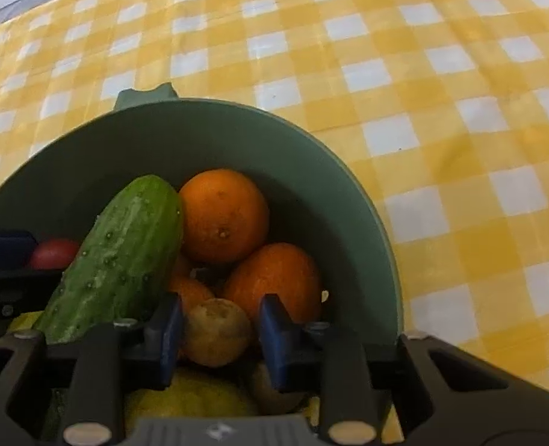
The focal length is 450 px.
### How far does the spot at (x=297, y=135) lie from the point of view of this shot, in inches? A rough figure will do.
7 in

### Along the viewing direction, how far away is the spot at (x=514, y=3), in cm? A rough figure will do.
30 cm

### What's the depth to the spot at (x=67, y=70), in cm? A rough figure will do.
37 cm

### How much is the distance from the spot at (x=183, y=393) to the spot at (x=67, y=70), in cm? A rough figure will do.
34 cm

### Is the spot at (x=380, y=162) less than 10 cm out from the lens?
no

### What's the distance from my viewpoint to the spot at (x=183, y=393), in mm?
147 mm

